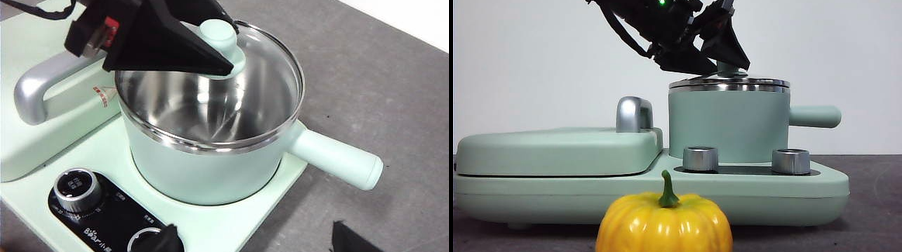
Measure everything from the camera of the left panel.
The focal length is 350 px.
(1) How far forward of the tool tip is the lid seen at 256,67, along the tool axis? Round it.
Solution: 22cm
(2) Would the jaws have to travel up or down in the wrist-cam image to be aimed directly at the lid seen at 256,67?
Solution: up
